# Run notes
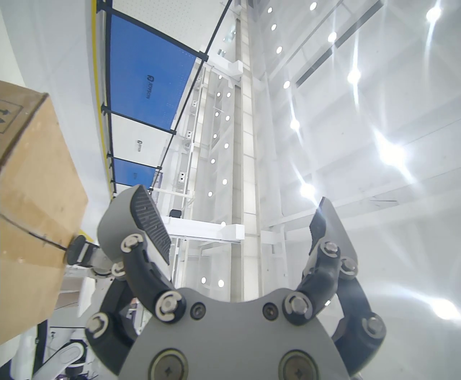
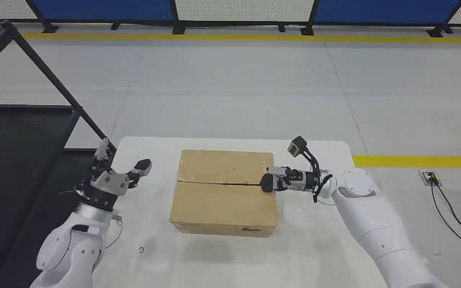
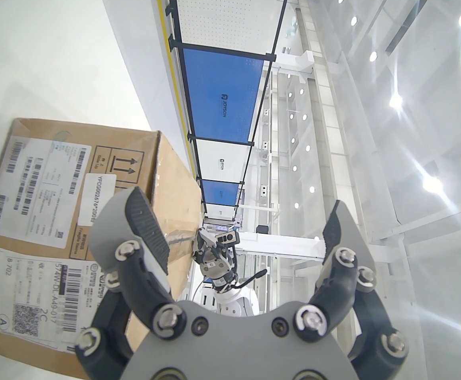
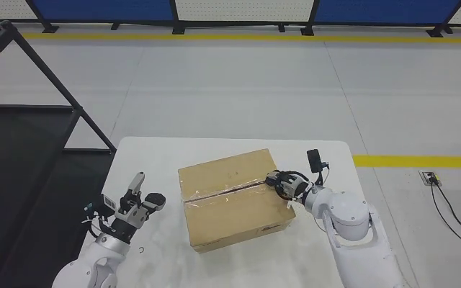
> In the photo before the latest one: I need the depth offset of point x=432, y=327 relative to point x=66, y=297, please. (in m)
2.63
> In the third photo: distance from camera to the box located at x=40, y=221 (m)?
0.18
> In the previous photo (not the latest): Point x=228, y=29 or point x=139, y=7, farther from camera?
point x=228, y=29
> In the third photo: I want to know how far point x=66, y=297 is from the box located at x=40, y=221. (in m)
0.07
